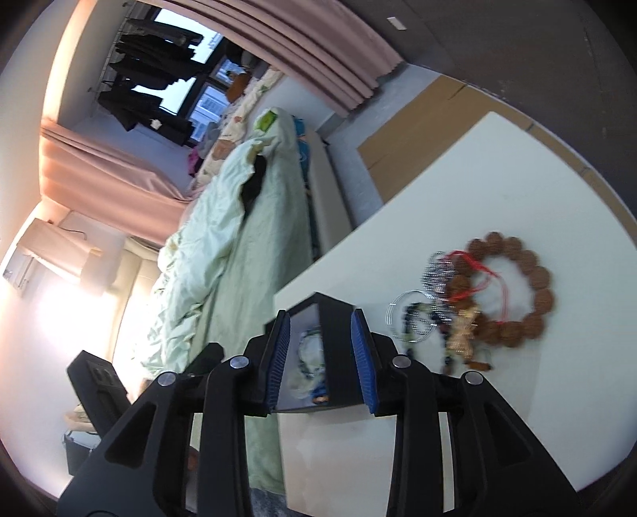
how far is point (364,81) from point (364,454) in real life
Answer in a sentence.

It's about 1724 millimetres.

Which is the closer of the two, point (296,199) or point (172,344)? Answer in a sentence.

Point (296,199) is in front.

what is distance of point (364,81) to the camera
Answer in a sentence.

I'd say 1268 millimetres.

